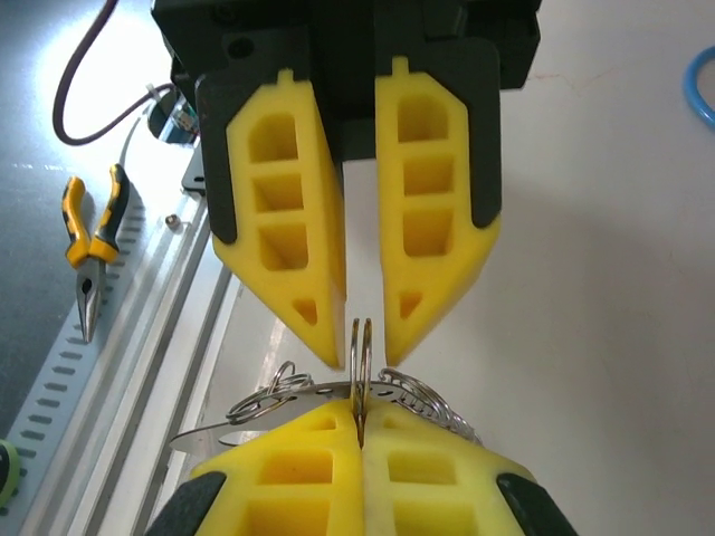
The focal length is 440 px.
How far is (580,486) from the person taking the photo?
24.2cm

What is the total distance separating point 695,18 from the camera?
0.408 meters

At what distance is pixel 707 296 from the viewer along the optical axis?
0.933 feet

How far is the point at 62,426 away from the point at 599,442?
339 mm

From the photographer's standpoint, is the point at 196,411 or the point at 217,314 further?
the point at 217,314

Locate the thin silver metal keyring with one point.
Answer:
[359, 346]

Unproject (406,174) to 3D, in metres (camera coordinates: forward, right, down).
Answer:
(0.096, 0.011, -0.020)

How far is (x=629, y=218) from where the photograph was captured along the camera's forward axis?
0.318 meters

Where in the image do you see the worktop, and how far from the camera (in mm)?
[626, 279], 296 mm

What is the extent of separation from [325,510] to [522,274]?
0.916ft

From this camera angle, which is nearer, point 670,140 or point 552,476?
point 552,476

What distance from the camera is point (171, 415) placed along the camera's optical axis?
0.286 m

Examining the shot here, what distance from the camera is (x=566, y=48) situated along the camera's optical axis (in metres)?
0.409

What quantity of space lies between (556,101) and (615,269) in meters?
0.166

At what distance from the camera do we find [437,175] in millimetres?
97

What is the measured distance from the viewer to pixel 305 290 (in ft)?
0.314

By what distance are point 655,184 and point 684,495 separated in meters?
0.213

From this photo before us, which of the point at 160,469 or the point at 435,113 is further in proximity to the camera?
the point at 160,469

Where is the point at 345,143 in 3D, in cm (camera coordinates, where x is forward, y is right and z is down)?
(14.3, -0.3, -4.1)
